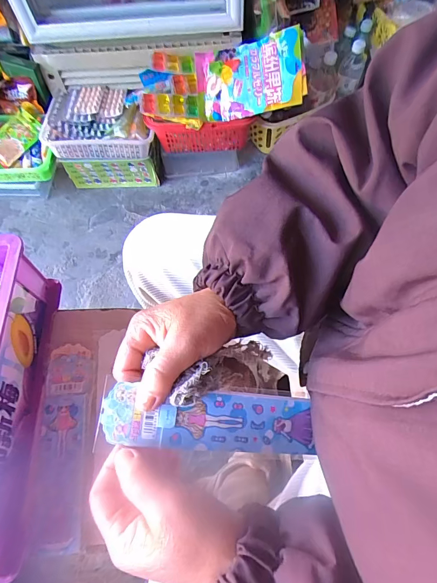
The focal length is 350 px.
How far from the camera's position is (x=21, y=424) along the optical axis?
0.336 metres

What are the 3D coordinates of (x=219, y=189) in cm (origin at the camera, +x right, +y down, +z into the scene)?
(0.4, -29.0, 101.1)

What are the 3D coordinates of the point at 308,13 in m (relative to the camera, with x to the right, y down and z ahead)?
(0.234, -0.720, 0.921)

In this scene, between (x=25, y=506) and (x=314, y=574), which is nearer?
(x=314, y=574)

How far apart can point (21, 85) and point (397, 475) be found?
1111 millimetres

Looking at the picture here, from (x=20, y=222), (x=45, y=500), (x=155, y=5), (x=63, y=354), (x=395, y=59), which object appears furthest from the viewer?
(x=20, y=222)

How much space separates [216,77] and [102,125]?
30.2 cm

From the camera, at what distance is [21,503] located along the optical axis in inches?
12.91

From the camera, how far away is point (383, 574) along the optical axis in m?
0.165

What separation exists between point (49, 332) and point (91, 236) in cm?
60.4

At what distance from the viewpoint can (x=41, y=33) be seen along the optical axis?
811 millimetres

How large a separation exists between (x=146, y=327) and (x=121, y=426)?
0.239ft

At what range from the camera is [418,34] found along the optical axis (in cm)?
24.8

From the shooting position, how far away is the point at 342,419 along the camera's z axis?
0.210 metres

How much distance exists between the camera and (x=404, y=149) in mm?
242

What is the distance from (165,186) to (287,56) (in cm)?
43.9

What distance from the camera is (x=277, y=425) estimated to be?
28.5 cm

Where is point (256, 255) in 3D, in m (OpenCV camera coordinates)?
(0.029, -0.027, 0.267)

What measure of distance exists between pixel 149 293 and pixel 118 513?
0.910 ft

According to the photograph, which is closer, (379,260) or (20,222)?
(379,260)

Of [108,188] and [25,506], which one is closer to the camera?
[25,506]

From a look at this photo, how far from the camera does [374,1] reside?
0.881m

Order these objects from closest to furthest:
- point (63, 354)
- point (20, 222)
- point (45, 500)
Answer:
point (45, 500), point (63, 354), point (20, 222)
